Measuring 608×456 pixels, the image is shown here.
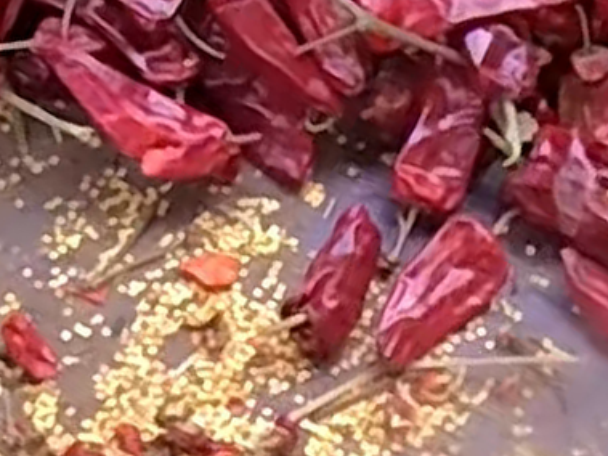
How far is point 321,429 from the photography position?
17.23 inches

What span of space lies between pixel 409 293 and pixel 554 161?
78 mm

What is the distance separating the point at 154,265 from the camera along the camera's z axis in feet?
1.535

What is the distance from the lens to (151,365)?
17.60 inches

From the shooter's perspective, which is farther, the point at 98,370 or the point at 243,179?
the point at 243,179

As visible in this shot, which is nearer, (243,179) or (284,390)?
(284,390)

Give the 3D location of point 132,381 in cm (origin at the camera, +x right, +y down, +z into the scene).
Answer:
(-6.5, 5.8, 44.3)

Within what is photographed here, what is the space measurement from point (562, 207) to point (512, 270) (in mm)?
33

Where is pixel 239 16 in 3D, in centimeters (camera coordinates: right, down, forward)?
(-2.5, -8.3, 46.0)

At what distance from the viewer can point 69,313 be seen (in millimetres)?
454

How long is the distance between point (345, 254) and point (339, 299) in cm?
2.5

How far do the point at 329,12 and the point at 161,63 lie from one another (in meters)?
0.071

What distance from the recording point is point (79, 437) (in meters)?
0.431

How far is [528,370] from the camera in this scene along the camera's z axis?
455mm

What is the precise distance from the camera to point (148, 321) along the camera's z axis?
17.92 inches

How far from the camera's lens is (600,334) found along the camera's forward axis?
1.500ft

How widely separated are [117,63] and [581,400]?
0.226m

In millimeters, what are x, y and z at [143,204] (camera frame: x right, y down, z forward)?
(-66, -10, 480)

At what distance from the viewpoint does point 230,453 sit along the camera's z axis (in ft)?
1.407

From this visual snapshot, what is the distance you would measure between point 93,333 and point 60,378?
0.88 inches
